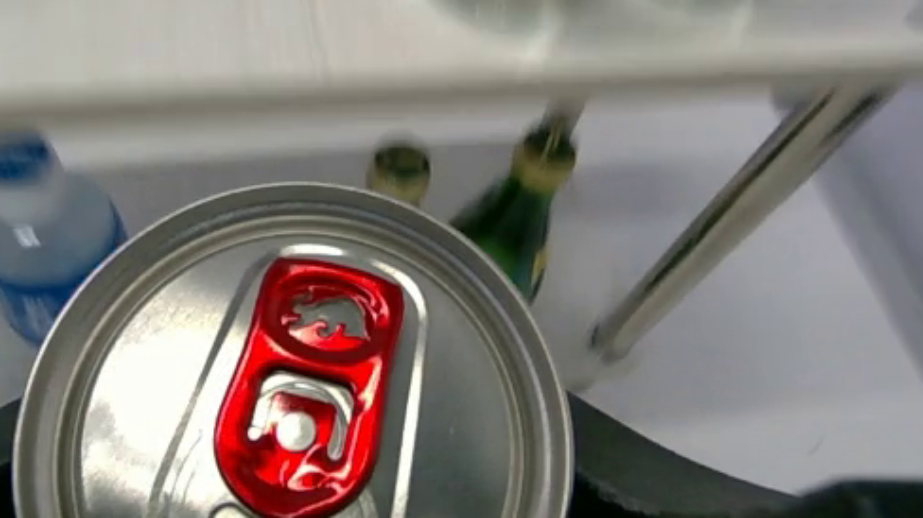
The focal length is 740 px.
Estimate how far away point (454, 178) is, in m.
0.558
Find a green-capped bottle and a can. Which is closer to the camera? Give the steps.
Green-capped bottle: pixel (398, 172), depth ≈ 31.9 cm
Can: pixel (292, 456), depth ≈ 7.5 cm
Depths: 7.5 < 31.9
Closer: can
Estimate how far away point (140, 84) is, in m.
0.204
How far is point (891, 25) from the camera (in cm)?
25.5
